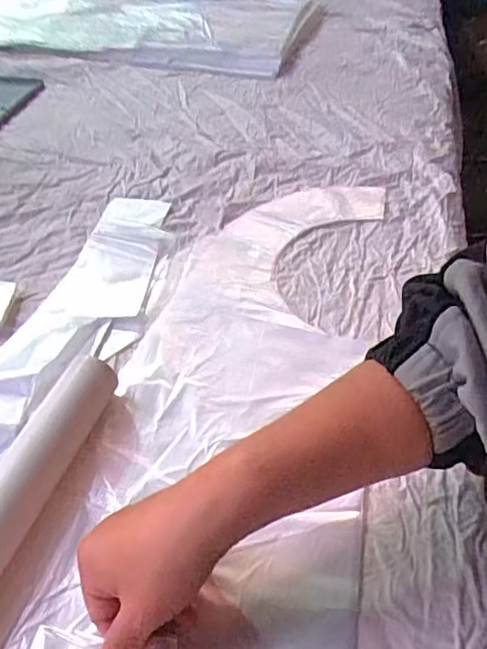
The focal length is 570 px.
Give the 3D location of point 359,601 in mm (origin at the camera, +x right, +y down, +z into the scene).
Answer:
(67, 161, 321)

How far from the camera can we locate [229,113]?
2.628 ft

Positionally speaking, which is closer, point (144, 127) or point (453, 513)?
point (453, 513)

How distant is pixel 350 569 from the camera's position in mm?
335

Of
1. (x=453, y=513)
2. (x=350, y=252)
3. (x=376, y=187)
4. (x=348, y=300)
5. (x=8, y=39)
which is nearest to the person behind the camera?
(x=453, y=513)

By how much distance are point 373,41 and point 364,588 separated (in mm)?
905

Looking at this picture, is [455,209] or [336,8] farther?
[336,8]

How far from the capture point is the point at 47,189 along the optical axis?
0.675 m

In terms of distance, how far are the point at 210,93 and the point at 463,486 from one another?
67.3cm

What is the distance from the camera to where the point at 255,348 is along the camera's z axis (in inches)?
18.64

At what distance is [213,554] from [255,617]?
7.2 cm

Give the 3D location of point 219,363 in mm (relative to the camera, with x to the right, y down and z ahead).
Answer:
(-20, 32, 461)

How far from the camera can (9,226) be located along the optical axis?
623mm

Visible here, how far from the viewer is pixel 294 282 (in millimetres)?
537

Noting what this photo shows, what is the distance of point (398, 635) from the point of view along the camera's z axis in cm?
30.8

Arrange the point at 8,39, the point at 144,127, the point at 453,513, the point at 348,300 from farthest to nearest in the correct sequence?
the point at 8,39, the point at 144,127, the point at 348,300, the point at 453,513

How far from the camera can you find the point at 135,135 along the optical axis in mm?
756

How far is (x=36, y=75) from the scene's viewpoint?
3.071 feet

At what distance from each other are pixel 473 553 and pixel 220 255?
34.2 centimetres

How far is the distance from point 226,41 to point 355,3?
323mm

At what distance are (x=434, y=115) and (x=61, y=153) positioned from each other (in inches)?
19.26

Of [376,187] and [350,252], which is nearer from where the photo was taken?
[350,252]

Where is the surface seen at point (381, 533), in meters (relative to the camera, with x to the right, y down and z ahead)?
(0.087, 0.133, 0.355)
